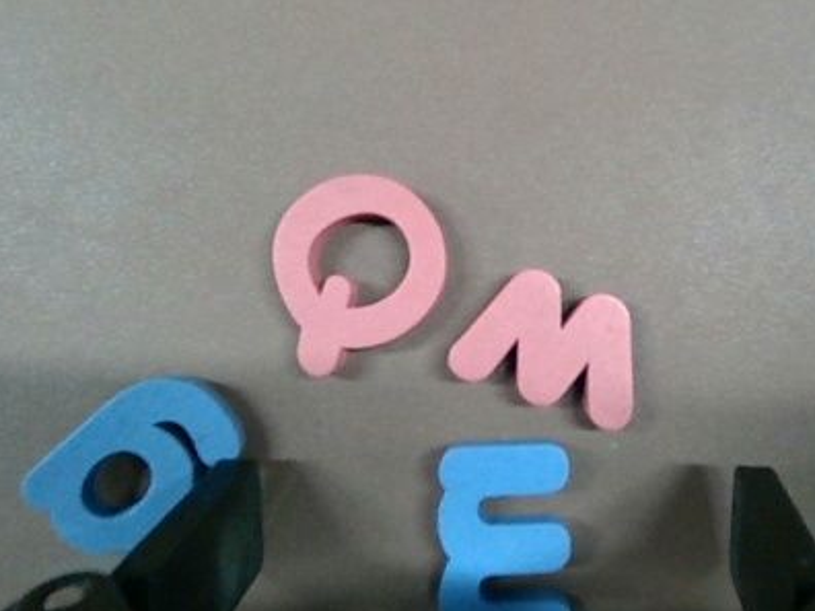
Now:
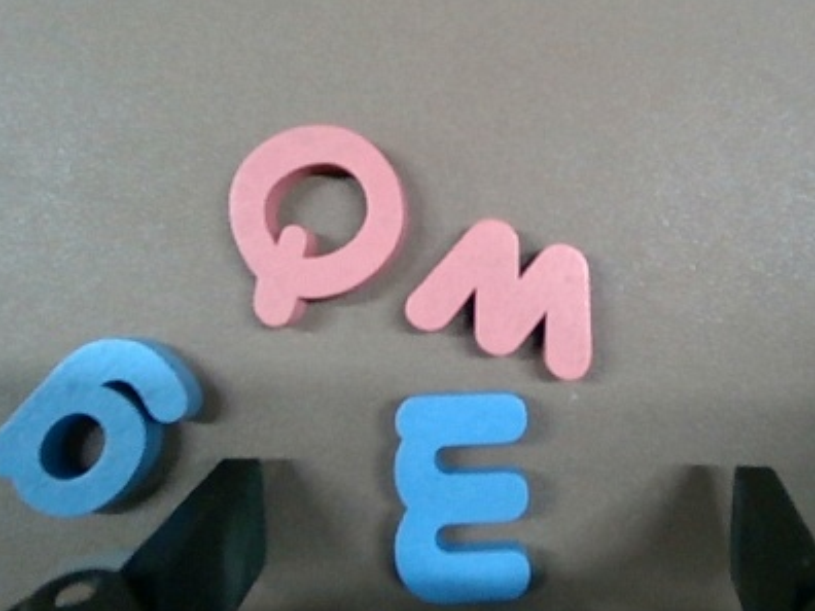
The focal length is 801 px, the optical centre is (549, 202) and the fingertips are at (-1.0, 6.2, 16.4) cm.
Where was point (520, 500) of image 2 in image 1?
[563, 551]
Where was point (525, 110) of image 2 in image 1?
[565, 157]
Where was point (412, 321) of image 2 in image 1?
[455, 372]
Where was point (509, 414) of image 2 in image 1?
[551, 465]
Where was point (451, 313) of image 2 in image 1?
[494, 364]
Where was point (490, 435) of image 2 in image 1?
[533, 486]
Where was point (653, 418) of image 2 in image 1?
[688, 456]
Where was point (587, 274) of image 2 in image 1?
[628, 324]
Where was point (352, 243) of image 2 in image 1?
[395, 293]
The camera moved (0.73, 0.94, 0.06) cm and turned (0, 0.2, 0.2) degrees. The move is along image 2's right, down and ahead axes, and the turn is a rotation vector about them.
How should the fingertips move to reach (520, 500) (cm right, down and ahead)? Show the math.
In image 1: (563, 551)
Lens distortion: small
With the camera's turn undone = (563, 551) rotated by (0, -0.2, -0.2) degrees = (561, 551)
Shift in y = 551 − 500 = 51 px
Pixels from centre = 551 − 202 = 349 px
Depth = (focal length × move down − pixels from centre × move ahead) ÷ shift = (801 × 0.94 − 349 × 0.06) ÷ 51 = (752.94 − 20.94) ÷ 51 = 732 ÷ 51 = 14.4 cm
Right of the camera = (x − centre x) × depth ÷ focal length = (520 − 549) × 14.4 ÷ 801 = -0.5 cm
Down from the camera = (y − centre y) × depth ÷ focal length = (500 − 202) × 14.4 ÷ 801 = 5.4 cm
From the fingertips = (right, down, depth) − fingertips = (-0.5, 5.4, 14.4) − (-1.0, 6.2, 16.4) = (0.5, -0.8, -2.0) cm
If I closed now, would that point be between the fingertips? yes
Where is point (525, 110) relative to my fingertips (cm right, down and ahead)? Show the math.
In image 1: (565, 157)
Lens distortion: small
With the camera's turn undone = (565, 157) rotated by (0, -0.2, -0.2) degrees = (562, 157)
Shift in y = 157 − 110 = 47 px
Pixels from centre = 157 − 202 = -45 px
Depth = (focal length × move down − pixels from centre × move ahead) ÷ shift = (801 × 0.94 − (-45) × 0.06) ÷ 47 = (752.94 − (-2.7)) ÷ 47 = 755.64 ÷ 47 = 16.1 cm
Right of the camera = (x − centre x) × depth ÷ focal length = (525 − 549) × 16.1 ÷ 801 = -0.5 cm
Down from the camera = (y − centre y) × depth ÷ focal length = (110 − 202) × 16.1 ÷ 801 = -1.8 cm
From the fingertips = (right, down, depth) − fingertips = (-0.5, -1.8, 16.1) − (-1.0, 6.2, 16.4) = (0.5, -8.0, -0.3) cm
If I closed now, would that point be between the fingertips? no
